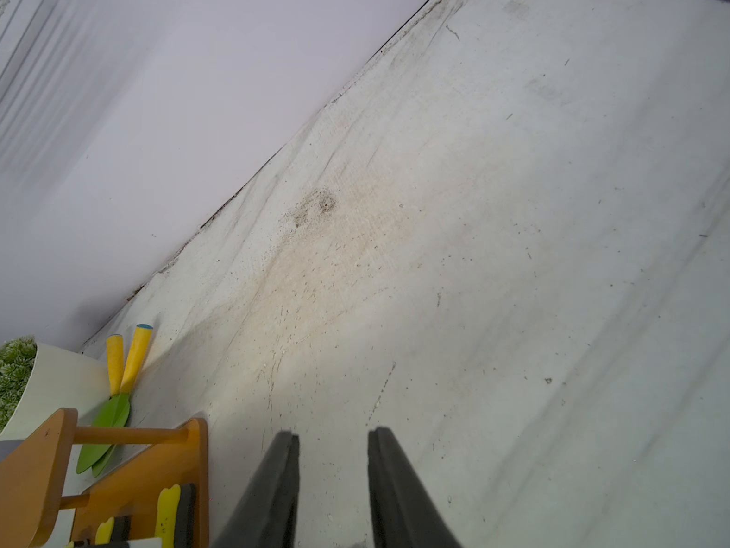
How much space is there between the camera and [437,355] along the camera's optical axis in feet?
0.85

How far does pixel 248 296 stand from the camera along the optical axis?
0.41 metres

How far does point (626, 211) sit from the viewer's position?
0.23m

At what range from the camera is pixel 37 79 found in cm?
32.9

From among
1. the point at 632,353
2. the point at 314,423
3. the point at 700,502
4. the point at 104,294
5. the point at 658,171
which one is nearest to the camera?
the point at 700,502

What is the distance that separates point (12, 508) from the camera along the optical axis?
0.24 meters

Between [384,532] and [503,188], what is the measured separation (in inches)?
10.46

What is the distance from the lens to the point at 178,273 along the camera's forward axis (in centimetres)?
53.9

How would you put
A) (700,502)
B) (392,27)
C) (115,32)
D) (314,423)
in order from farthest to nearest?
(392,27) → (115,32) → (314,423) → (700,502)

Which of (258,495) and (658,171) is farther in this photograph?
(658,171)

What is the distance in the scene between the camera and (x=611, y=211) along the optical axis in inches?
9.29

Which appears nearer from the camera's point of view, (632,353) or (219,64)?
(632,353)

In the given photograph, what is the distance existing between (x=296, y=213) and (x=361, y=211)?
0.11 m

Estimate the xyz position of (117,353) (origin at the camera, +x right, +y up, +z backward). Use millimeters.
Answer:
(-437, -132, -505)

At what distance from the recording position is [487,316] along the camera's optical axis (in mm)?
251

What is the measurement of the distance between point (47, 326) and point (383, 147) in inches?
30.19

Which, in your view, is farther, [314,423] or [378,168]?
[378,168]

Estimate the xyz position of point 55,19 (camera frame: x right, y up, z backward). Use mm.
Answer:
(-344, 264, -304)

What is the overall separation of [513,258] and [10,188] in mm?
651

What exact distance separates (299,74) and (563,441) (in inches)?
18.84

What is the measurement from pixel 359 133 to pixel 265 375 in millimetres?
306

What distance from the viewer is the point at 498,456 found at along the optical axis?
21.6 cm

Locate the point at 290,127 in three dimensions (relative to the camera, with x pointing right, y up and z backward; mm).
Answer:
(-120, 217, -483)
